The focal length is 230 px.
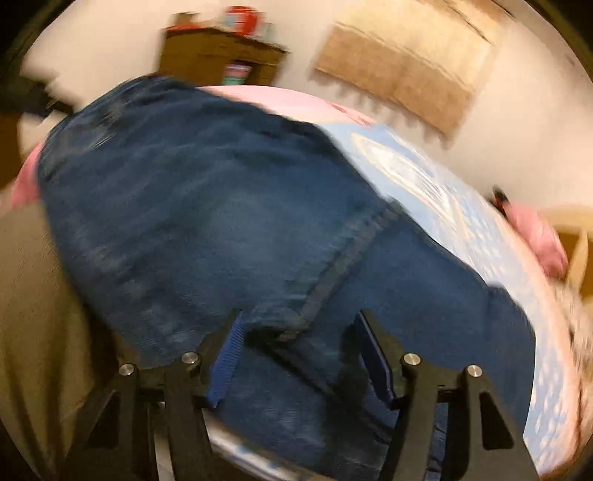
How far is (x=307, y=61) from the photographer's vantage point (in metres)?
1.745

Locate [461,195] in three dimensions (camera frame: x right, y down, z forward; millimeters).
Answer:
(602, -214, 653)

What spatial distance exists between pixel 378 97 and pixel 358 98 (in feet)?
0.694

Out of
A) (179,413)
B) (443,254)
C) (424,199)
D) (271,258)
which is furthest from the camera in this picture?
(424,199)

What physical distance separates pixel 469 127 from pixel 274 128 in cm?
241.8

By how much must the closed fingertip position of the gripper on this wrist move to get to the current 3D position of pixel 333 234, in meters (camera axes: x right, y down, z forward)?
(0.022, -0.049, 0.017)

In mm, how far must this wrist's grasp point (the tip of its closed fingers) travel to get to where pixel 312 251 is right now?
39

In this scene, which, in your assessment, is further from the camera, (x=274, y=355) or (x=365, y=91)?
(x=365, y=91)

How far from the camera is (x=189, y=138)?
16.3 cm

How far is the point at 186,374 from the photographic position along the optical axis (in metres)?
0.059

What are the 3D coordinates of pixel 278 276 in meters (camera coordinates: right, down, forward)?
(-0.010, 0.012, 0.116)

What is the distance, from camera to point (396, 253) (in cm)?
15.6

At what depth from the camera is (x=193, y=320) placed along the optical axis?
9.5cm

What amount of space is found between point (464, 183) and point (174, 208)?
1.613m

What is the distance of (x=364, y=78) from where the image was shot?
5.344 ft

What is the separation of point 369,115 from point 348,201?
2.300m

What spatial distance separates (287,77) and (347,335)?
2.691 meters

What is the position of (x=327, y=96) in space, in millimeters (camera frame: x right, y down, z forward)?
(312, -1640, 1940)

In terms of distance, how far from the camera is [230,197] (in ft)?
0.452

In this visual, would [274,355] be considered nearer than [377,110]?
Yes

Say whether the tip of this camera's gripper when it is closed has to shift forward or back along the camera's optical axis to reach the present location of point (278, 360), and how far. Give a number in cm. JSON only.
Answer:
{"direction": "back", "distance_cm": 3.3}

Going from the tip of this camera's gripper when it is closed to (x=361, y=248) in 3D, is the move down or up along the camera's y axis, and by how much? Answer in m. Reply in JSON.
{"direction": "up", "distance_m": 0.040}

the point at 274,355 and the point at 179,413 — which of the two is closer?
the point at 179,413

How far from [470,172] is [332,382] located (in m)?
2.567

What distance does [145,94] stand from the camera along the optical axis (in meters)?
0.171

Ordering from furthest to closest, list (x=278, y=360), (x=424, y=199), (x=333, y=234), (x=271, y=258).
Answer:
(x=424, y=199), (x=333, y=234), (x=271, y=258), (x=278, y=360)

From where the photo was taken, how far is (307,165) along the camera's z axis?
187 mm
